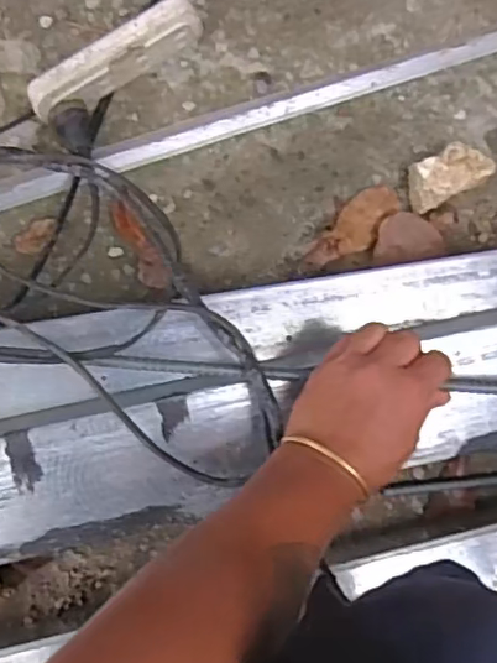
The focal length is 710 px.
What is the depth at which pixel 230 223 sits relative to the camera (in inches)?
26.17

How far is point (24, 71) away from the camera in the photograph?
0.633 m

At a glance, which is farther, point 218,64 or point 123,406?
point 218,64

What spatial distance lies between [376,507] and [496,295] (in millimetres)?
213

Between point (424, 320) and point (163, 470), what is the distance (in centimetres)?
25.4

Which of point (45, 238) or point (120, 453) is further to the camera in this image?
point (45, 238)

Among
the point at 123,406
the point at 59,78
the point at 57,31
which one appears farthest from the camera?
the point at 57,31

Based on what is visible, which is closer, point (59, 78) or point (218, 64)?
point (59, 78)

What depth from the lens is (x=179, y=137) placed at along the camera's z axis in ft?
2.168

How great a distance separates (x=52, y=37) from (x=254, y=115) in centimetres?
19.8

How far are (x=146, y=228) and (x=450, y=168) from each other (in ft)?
0.930

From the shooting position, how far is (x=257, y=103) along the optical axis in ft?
2.233

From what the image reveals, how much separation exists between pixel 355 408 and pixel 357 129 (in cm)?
30.8

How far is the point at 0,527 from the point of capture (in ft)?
1.702

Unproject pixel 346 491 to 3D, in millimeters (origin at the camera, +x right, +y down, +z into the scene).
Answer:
(63, 104, 461)

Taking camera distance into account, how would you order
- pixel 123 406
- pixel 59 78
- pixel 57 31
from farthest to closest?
1. pixel 57 31
2. pixel 59 78
3. pixel 123 406

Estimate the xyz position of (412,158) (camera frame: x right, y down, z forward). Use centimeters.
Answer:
(15.0, -15.8, 66.9)

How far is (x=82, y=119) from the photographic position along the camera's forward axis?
628 mm

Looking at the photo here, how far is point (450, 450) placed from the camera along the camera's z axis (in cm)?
57.0

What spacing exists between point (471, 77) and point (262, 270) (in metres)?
0.277

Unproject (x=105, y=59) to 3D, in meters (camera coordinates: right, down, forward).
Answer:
(-0.118, -0.223, 0.583)

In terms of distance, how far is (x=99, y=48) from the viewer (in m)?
0.579

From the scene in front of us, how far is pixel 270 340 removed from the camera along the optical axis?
0.591m
